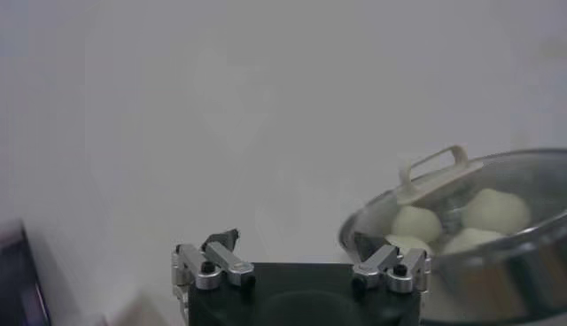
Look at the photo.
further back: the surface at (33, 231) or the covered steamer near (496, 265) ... the surface at (33, 231)
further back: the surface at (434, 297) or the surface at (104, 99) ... the surface at (104, 99)
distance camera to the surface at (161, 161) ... 676 mm
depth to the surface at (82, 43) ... 664 mm
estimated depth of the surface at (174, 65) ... 669 mm
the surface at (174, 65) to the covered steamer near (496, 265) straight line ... 684 mm
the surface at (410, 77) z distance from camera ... 669 mm
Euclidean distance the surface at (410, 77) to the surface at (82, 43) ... 759 mm
